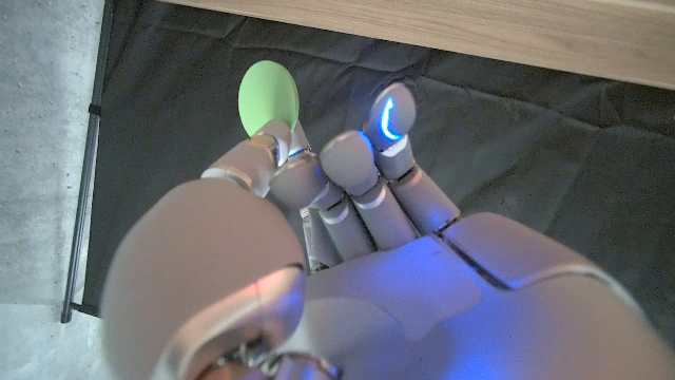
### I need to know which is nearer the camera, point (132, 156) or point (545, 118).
Point (545, 118)

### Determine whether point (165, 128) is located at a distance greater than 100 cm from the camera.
Nope

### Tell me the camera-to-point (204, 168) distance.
Approx. 59.6 cm

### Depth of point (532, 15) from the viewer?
Approx. 33.1 cm

